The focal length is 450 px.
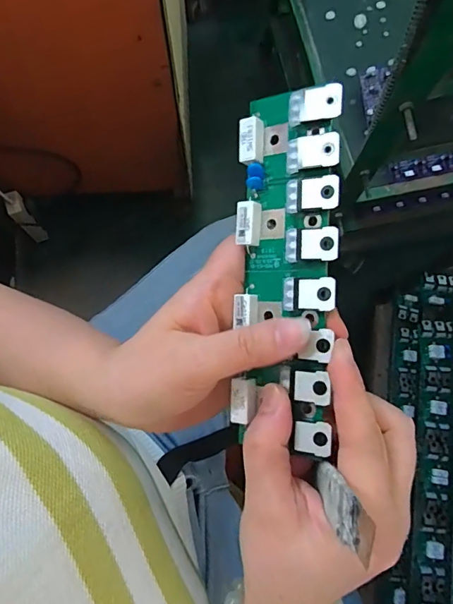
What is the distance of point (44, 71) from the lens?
2.209ft

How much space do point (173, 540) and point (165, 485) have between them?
14.3cm

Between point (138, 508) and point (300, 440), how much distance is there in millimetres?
105

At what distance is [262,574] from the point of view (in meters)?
0.209

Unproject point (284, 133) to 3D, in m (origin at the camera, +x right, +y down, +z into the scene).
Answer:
(0.030, -0.087, 0.233)

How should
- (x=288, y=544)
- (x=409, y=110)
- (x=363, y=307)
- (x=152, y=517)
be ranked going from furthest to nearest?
(x=363, y=307) → (x=409, y=110) → (x=152, y=517) → (x=288, y=544)

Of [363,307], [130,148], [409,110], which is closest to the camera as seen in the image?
[409,110]

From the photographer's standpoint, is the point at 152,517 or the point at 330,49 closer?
the point at 152,517

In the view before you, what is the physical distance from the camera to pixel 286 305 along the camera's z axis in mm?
222

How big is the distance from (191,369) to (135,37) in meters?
0.575

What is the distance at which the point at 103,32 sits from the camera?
0.606 metres

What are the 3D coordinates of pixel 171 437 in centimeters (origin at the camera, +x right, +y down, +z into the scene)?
(-5.8, 14.2, 47.0)

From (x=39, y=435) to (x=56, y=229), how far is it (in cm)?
94.5

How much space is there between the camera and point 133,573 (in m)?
0.230

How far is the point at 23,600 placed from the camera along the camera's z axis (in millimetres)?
185

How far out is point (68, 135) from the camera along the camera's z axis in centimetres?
83.2

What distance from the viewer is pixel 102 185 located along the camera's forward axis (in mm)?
1010

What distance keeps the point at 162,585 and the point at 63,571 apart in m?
0.062

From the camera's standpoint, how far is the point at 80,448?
24.4cm

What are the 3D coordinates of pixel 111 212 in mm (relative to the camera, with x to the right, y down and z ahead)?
(-279, -218, 1090)

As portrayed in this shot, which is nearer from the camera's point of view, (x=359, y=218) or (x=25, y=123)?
(x=25, y=123)

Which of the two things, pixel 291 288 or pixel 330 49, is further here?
pixel 330 49

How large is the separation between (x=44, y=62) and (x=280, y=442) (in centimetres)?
67.4
